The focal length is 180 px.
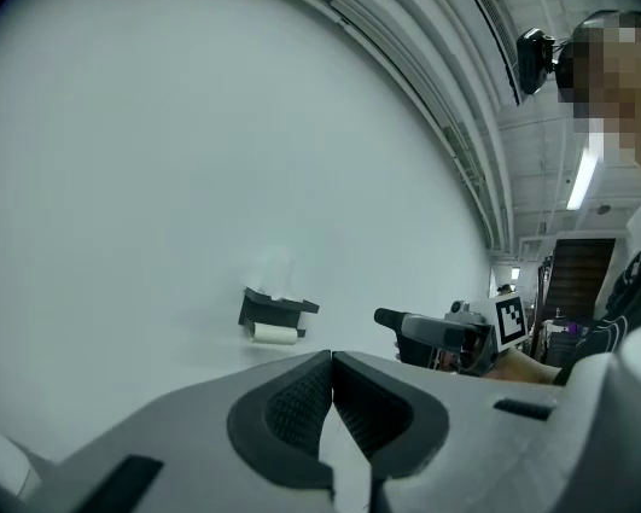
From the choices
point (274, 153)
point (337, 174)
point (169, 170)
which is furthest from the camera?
point (337, 174)

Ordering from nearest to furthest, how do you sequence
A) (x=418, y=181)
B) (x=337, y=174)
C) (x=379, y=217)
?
1. (x=337, y=174)
2. (x=379, y=217)
3. (x=418, y=181)

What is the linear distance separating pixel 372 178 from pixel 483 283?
119.67 inches

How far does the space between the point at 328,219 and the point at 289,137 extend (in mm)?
290

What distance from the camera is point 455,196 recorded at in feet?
4.808

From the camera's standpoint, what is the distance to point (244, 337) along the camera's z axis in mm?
421

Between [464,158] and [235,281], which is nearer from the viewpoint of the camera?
[235,281]

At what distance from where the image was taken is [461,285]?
4.907 feet

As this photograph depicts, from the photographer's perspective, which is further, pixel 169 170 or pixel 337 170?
pixel 337 170

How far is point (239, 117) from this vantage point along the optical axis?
420 mm

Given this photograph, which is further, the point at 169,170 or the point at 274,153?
the point at 274,153

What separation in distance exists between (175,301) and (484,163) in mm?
2145

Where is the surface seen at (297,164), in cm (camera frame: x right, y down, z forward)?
(-7.1, -28.2, 52.7)

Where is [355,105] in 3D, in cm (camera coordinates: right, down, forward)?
(15.5, -69.5, 69.7)

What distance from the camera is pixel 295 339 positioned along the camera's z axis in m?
0.394

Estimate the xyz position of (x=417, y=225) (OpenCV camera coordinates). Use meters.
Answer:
(0.540, -0.180, 0.943)

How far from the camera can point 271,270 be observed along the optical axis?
1.551 feet

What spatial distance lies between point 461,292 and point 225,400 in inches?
81.14

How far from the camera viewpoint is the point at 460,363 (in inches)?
6.82

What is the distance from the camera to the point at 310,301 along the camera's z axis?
1.770ft

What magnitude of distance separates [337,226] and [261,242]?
0.264 m

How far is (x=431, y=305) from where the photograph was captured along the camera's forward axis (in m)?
1.043

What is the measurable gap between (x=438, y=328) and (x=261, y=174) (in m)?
0.510
